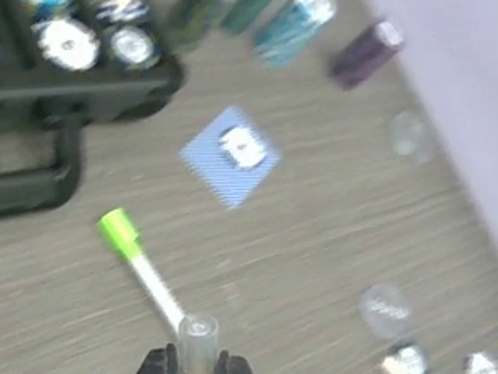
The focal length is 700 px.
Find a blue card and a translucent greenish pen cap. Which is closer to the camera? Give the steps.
Blue card: pixel (231, 155), depth ≈ 57.7 cm
Translucent greenish pen cap: pixel (121, 234), depth ≈ 47.5 cm
Depths: 47.5 < 57.7
Answer: translucent greenish pen cap
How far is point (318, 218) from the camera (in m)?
0.610
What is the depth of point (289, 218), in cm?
58.9
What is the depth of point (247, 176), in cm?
58.0
